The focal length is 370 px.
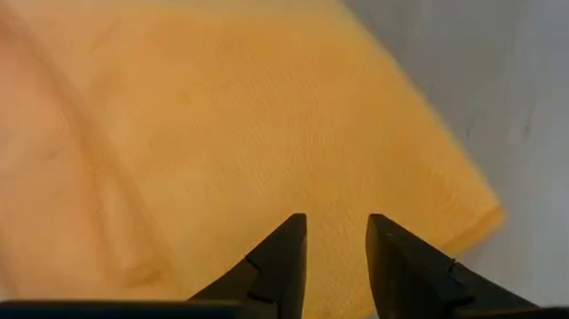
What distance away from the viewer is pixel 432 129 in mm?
144

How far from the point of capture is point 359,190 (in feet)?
0.452

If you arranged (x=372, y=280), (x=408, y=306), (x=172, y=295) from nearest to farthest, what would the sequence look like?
(x=408, y=306) → (x=372, y=280) → (x=172, y=295)

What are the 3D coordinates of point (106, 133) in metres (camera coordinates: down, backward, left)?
(-0.011, -0.151, 0.072)

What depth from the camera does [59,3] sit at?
172 millimetres

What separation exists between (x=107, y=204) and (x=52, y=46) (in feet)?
0.256

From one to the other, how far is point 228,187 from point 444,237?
8.3 cm

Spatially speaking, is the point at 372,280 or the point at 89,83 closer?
the point at 372,280

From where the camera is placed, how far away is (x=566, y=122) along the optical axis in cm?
14.4

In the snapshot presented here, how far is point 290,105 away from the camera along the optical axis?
151 mm

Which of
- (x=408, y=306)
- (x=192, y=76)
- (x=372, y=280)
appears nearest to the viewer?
(x=408, y=306)

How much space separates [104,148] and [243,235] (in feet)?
0.219

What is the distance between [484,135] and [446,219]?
0.133 feet

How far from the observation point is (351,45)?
158 millimetres

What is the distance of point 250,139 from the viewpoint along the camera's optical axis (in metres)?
0.147

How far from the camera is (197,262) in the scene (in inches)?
5.26

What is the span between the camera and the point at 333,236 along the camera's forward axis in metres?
0.133

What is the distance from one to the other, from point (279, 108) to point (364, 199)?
0.051 metres

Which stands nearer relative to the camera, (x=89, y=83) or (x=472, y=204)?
(x=472, y=204)

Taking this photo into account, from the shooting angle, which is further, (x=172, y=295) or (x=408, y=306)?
(x=172, y=295)

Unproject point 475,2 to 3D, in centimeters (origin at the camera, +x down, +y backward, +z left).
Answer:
(-7.3, -16.5, -8.8)

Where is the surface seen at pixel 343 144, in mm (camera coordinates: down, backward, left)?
(-6, -144, -24)
